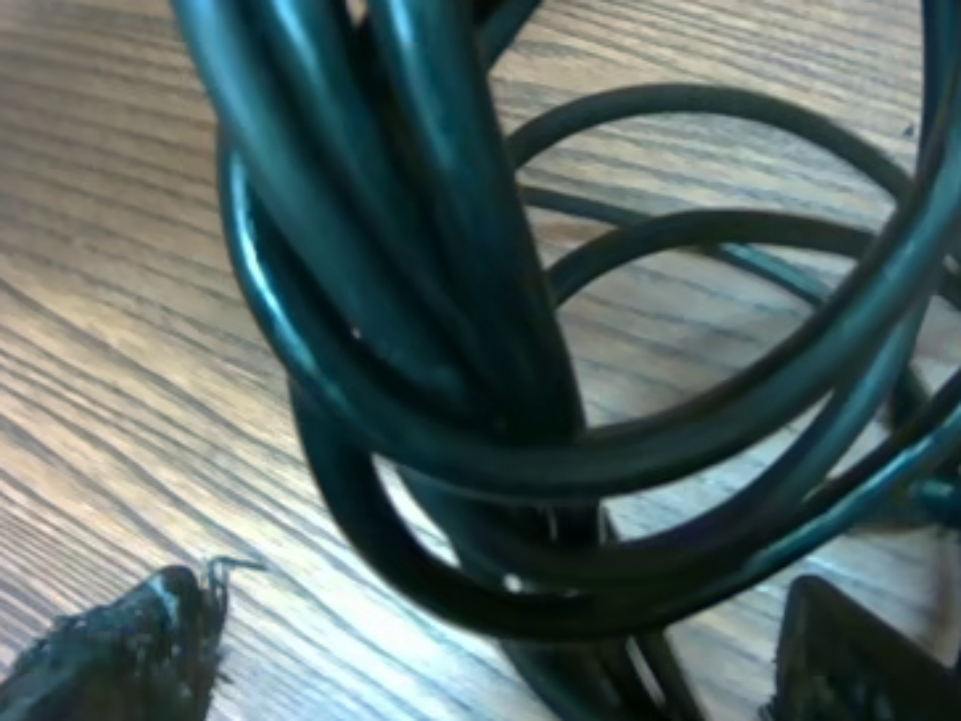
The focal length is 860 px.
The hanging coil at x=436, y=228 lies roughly 5.1 cm from the fingertips.
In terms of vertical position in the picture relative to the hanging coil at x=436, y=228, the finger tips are further down.
